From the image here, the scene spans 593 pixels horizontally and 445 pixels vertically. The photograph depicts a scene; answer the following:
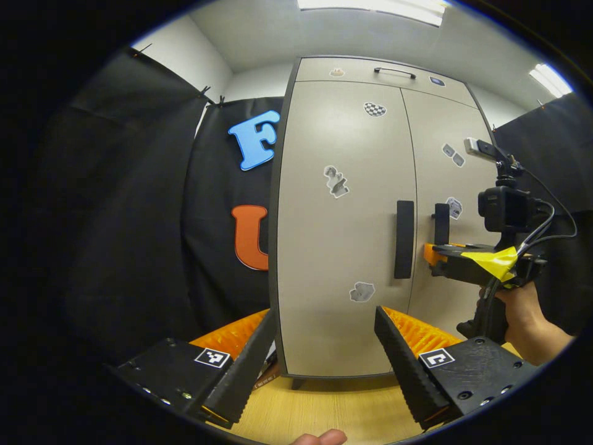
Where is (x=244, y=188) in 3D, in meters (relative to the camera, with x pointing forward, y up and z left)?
(0.797, 0.157, 0.218)

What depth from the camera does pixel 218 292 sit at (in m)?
0.75

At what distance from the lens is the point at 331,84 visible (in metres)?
0.33

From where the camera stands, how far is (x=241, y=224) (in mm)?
775

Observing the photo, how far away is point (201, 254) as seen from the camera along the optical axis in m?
0.75

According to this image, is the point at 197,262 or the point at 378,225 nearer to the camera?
the point at 378,225

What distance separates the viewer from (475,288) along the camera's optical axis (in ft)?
0.88

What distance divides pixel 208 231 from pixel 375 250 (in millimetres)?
674

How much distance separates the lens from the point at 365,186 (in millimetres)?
312

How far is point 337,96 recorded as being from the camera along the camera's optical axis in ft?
1.06

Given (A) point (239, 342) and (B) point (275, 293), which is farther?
(B) point (275, 293)

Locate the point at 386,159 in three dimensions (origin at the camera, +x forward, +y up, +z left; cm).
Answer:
(30.7, 13.0, -15.5)

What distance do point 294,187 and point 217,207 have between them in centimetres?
55.6

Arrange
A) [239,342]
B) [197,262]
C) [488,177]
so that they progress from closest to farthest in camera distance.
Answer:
[239,342]
[488,177]
[197,262]

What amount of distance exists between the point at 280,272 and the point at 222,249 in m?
0.51

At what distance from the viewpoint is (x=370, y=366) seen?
0.30 metres

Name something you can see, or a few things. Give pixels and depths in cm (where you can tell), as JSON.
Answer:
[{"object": "thin handle", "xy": [394, 72]}, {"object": "beige shoe cabinet", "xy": [333, 154], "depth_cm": 32.0}]

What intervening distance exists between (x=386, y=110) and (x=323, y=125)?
5.42 inches
